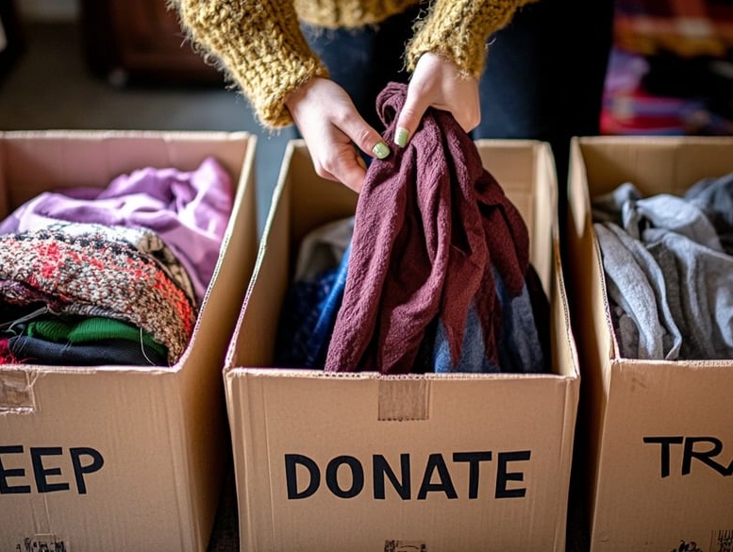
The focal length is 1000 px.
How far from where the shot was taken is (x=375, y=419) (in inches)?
40.3

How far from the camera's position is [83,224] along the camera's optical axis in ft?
4.11

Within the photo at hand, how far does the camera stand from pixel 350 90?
1323 mm

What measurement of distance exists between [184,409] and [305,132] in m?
0.31

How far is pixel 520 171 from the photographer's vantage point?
1.39 meters

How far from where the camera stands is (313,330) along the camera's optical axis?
4.11 ft

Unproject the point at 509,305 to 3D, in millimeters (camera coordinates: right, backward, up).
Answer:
(166, -1158, -34)

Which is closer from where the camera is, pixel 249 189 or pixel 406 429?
pixel 406 429

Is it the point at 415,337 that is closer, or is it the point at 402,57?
the point at 415,337

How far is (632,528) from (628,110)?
1.18 metres

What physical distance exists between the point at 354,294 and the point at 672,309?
15.7 inches

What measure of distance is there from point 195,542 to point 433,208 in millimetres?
454

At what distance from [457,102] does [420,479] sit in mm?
399

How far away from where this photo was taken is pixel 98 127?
2128 mm

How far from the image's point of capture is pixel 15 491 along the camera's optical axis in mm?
1084

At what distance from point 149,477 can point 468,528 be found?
0.35 m

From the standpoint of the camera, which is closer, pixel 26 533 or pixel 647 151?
pixel 26 533

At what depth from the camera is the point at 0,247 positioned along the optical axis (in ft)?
3.71

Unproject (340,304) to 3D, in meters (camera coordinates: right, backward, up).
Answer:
(-0.03, -1.18, -0.03)

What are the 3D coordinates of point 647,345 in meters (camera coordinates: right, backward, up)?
(0.32, -1.12, -0.08)

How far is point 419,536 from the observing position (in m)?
1.11
